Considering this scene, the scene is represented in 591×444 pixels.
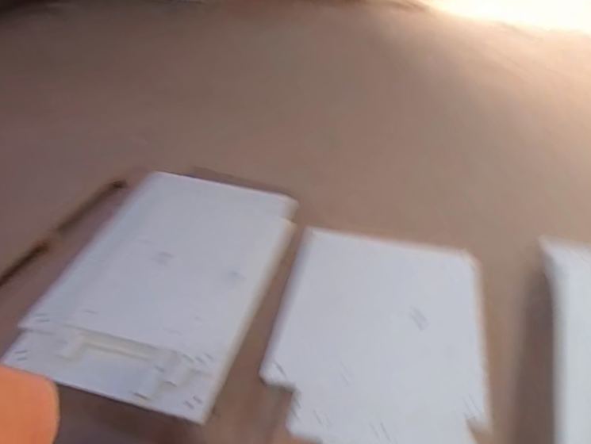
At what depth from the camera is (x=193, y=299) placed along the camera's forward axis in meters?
1.64

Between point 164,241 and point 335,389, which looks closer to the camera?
point 335,389

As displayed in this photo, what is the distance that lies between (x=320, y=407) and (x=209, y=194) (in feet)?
3.62

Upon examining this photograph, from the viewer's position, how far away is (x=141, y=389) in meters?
1.40

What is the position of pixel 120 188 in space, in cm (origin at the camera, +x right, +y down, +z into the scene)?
(-89.8, -17.5, 244.7)

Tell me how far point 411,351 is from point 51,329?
44.95 inches

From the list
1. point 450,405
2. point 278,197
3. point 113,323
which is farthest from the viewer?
point 278,197

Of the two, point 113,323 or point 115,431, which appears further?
point 113,323

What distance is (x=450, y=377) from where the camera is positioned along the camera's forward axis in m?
1.29

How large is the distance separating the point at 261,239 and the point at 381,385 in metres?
0.75

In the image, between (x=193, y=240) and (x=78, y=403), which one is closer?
(x=78, y=403)

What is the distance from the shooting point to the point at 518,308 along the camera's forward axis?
1.70m

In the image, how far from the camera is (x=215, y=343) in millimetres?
1507

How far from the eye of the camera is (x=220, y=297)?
1.64 metres

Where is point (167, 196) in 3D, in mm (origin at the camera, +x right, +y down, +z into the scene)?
(-577, -118, 2138)

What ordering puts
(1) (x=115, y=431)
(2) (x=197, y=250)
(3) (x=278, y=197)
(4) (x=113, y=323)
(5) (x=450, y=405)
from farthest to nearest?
(3) (x=278, y=197)
(2) (x=197, y=250)
(4) (x=113, y=323)
(1) (x=115, y=431)
(5) (x=450, y=405)

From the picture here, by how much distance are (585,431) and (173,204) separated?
1.67m

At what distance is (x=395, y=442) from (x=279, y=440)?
32.6 cm

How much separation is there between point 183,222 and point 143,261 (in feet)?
0.77

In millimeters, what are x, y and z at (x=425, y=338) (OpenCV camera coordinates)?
(378, 340, 1334)

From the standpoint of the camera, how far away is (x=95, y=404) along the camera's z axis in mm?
1427

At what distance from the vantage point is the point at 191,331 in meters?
1.54

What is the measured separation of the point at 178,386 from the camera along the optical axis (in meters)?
1.41
